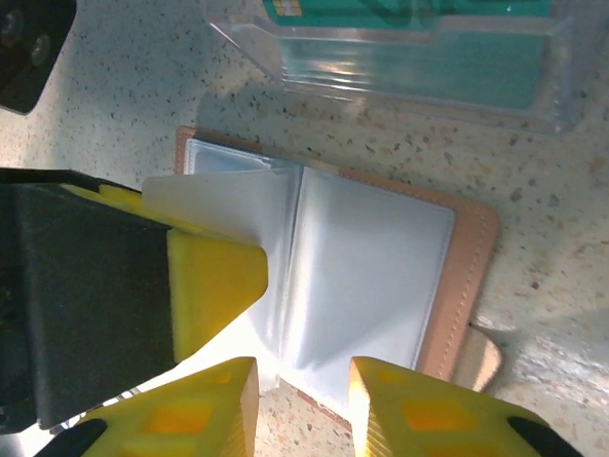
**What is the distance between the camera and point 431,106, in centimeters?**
About 13.2 cm

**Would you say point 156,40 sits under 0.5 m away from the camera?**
Yes

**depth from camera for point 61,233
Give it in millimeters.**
About 92 mm

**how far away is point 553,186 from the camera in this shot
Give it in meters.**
About 0.114 m

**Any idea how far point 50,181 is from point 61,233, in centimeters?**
About 5.7 cm

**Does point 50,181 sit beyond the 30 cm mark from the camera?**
No

